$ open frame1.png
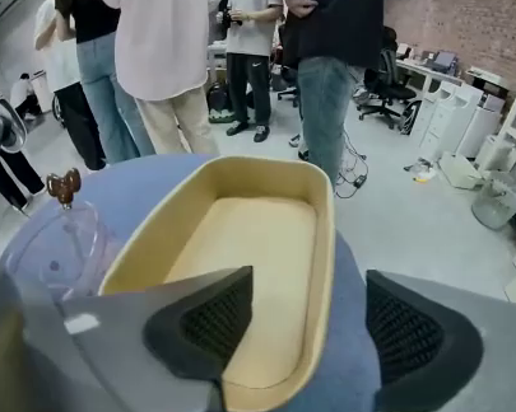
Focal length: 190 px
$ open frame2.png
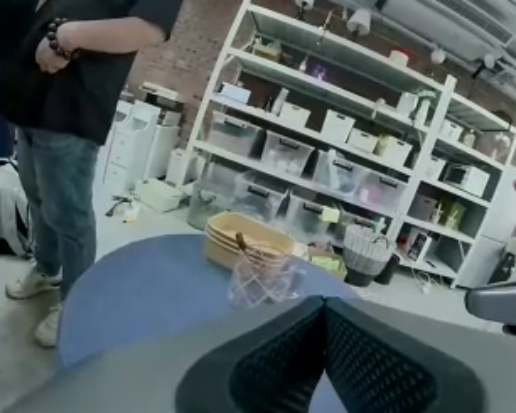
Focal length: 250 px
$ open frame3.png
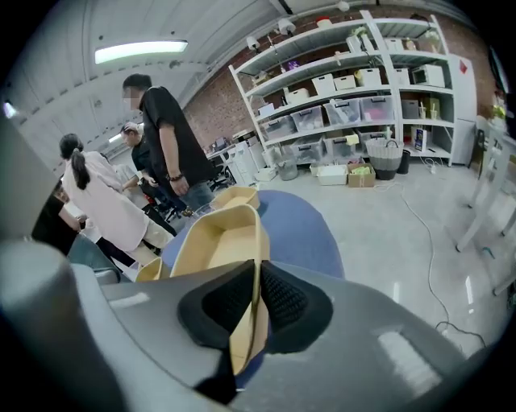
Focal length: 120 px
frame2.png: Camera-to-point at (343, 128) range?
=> Somewhere near 1928 mm.
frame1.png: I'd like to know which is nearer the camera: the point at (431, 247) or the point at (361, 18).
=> That's the point at (361, 18).
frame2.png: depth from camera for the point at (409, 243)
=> I'd estimate 2338 mm.
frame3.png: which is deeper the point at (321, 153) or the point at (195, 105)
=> The point at (195, 105), I'd say.
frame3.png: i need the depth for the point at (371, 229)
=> Estimated at 722 mm.
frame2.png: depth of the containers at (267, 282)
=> 369 mm or so.
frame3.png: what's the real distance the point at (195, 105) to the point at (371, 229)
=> Roughly 4275 mm.
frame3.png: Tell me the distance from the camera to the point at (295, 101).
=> Approximately 1285 mm.
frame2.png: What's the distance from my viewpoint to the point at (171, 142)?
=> Somewhere near 2548 mm.
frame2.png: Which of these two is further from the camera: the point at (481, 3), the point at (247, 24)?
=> It's the point at (247, 24).
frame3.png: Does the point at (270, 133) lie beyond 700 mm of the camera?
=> Yep
